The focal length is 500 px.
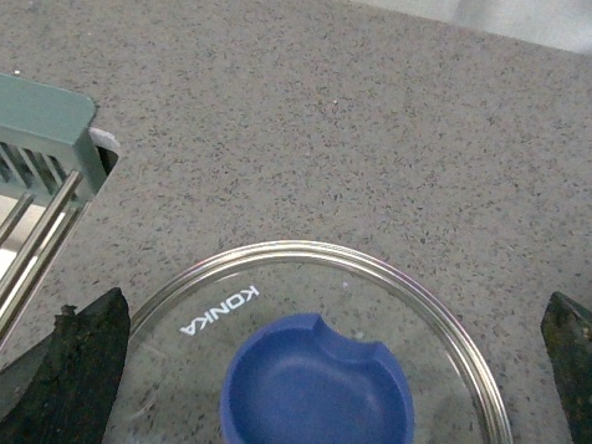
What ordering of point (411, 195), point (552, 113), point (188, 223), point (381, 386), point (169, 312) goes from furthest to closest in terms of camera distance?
point (552, 113) → point (411, 195) → point (188, 223) → point (169, 312) → point (381, 386)

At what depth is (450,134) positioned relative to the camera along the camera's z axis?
29.9 cm

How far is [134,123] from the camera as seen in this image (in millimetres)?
283

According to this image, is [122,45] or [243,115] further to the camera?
[122,45]

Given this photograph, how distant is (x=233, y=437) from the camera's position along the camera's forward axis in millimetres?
141

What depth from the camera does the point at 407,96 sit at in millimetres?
315

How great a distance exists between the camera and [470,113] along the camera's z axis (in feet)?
1.020

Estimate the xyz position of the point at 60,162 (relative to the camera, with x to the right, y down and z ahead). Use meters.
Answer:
(-0.140, -0.035, 0.290)

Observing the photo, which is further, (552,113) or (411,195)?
(552,113)

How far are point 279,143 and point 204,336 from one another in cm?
12.0

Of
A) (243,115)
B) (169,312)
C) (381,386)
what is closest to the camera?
(381,386)

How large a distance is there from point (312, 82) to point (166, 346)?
18.7cm

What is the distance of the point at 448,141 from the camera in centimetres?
29.6

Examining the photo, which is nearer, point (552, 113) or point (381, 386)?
point (381, 386)

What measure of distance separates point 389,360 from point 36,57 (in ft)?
0.943

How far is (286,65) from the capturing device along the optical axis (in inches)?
12.68

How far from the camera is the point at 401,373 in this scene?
0.157 meters

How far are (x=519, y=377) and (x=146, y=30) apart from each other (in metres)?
0.303

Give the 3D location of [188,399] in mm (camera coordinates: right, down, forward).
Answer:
(-44, 72, 200)

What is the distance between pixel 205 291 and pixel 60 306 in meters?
0.065

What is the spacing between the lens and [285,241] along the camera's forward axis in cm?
24.1

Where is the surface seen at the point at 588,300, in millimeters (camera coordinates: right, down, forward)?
(143, 38, 243)

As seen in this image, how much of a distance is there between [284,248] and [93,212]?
3.87 inches
